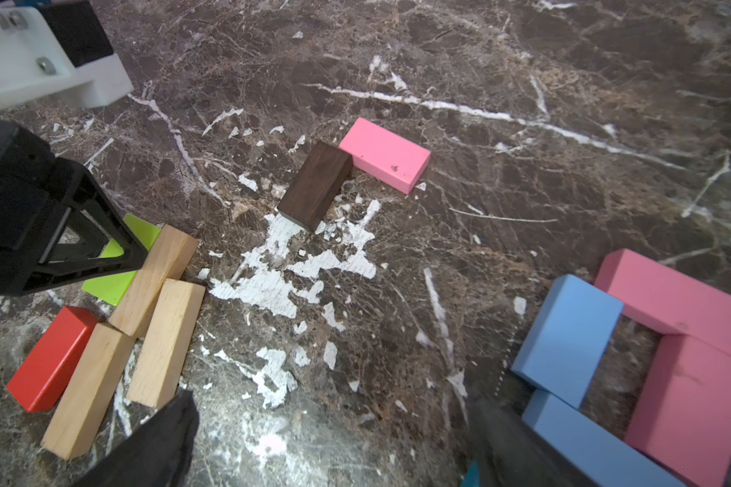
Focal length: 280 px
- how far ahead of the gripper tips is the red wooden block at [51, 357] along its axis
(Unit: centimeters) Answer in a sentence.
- Depth-wise, along the approach, the red wooden block at [51, 357] lies in front of the fingers by 7.8 centimeters.
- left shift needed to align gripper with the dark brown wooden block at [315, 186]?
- yes
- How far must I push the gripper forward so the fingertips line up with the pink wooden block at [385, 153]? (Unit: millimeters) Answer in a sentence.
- Along where the gripper points, the separation between its tips and the pink wooden block at [385, 153] is 144 millimeters.
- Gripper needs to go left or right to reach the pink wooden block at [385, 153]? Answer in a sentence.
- With respect to the fingers, the pink wooden block at [385, 153] is located on the right.
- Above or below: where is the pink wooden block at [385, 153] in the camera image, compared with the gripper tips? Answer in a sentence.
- In the camera image, the pink wooden block at [385, 153] is above the gripper tips.
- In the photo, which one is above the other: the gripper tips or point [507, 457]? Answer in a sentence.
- The gripper tips appear above point [507, 457] in the photo.
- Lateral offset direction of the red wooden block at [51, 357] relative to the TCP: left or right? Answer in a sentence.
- To grasp the red wooden block at [51, 357], the jaws have to slide left.
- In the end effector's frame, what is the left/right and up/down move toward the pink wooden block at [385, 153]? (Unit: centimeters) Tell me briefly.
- It's 3.7 centimeters right and 5.6 centimeters up.
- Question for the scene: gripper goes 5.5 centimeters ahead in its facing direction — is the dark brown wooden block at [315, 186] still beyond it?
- yes
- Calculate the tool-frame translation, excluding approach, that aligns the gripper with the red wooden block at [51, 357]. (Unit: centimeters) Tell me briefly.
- Move the gripper 19.8 centimeters left and 6.3 centimeters down.
